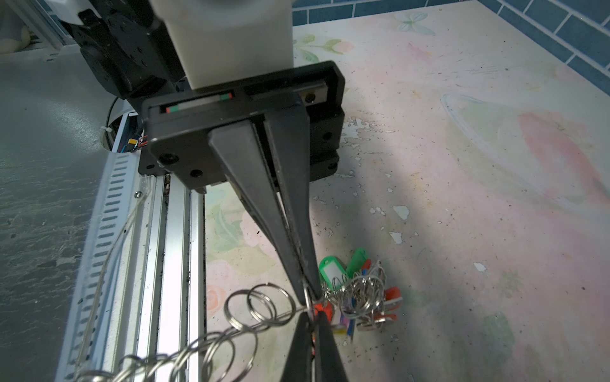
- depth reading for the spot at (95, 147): 32.7cm
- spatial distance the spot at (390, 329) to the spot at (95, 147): 46.6cm
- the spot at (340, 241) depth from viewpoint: 25.9cm
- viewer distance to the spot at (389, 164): 31.3cm
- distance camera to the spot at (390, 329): 21.6cm
